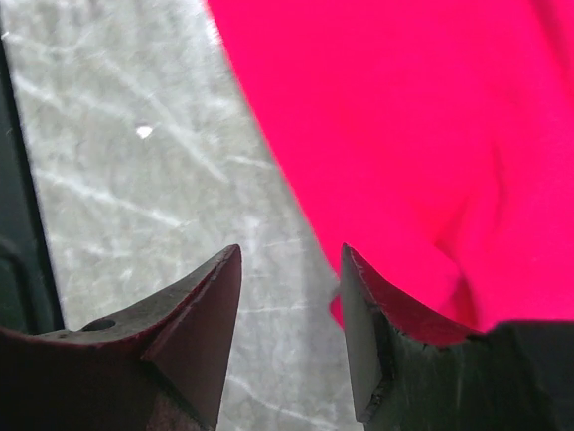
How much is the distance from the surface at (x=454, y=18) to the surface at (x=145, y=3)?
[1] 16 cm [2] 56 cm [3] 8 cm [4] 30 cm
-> 1
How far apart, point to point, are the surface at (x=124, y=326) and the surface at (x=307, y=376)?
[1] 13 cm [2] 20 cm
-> 2
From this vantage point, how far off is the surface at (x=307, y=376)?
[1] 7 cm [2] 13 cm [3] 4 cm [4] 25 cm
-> 4
